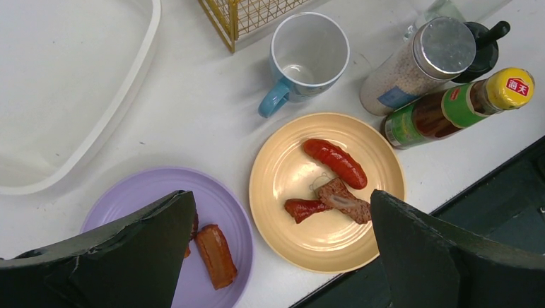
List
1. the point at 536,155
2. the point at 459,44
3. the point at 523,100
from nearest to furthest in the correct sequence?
1. the point at 523,100
2. the point at 459,44
3. the point at 536,155

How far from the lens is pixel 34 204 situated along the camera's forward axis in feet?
1.22

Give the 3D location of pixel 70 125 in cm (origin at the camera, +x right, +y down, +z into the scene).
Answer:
(-24.8, -3.5, 38.4)

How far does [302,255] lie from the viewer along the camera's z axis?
37.4 cm

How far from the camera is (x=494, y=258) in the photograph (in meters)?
0.07

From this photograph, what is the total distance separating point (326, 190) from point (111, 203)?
25.6cm

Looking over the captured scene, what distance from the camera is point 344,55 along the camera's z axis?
12.61 inches

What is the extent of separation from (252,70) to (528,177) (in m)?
0.43

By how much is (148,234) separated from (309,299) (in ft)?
1.12

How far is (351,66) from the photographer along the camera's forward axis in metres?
0.43

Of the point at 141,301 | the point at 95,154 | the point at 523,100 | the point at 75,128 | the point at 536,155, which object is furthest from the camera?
the point at 536,155

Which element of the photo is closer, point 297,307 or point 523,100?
point 523,100

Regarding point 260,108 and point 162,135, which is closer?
point 260,108

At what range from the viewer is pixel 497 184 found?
16.84 inches

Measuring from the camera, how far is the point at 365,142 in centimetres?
40.2

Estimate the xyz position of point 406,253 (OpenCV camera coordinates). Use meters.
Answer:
(0.046, 0.035, 0.103)

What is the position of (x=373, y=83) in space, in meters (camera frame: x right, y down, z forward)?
(0.125, -0.087, 0.376)

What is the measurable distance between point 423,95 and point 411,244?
28.1 cm

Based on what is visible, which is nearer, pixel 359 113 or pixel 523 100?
pixel 523 100

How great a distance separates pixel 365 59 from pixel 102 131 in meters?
0.34

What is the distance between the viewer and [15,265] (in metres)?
0.06

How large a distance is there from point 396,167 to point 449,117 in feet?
0.37

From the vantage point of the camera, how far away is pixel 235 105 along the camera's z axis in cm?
40.7
